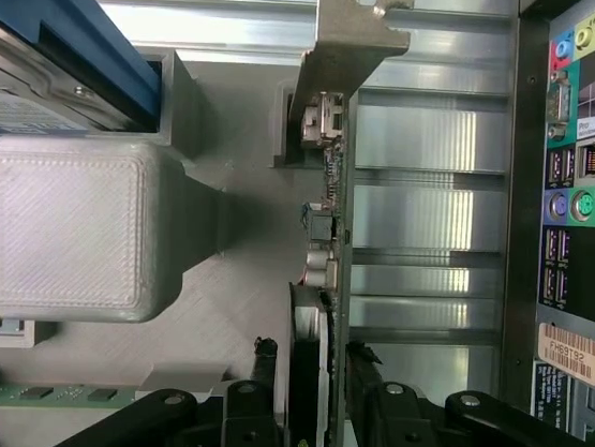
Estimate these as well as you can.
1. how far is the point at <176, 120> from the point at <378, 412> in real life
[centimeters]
12.9
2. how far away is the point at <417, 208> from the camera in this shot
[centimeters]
21.5
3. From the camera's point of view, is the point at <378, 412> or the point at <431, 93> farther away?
point at <431, 93>
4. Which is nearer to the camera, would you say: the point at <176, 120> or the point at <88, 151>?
point at <88, 151>
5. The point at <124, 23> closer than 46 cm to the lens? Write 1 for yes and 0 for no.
1
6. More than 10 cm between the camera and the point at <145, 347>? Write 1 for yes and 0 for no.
1
